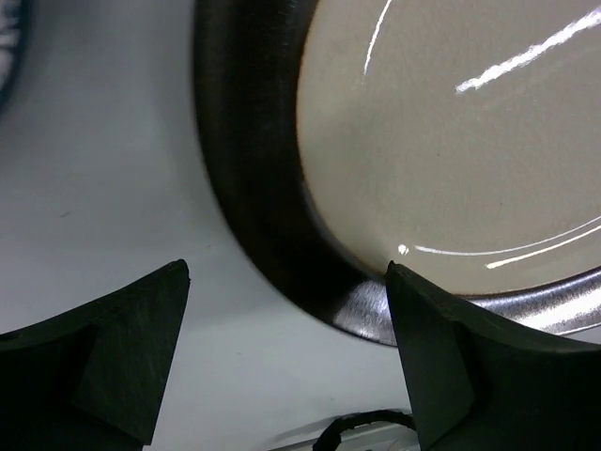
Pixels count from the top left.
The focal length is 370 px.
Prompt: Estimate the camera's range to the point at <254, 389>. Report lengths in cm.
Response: 24.6

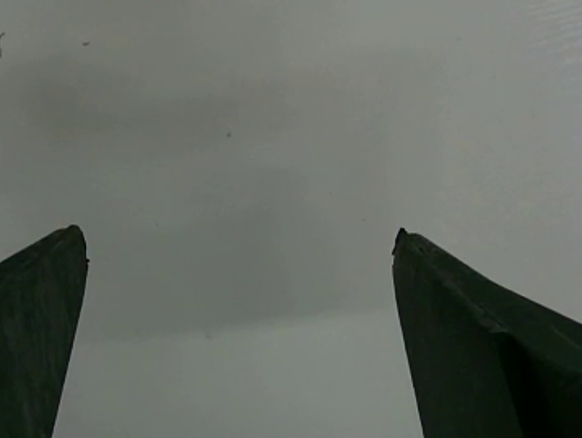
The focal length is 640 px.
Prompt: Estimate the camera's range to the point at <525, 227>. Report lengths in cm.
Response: 21.9

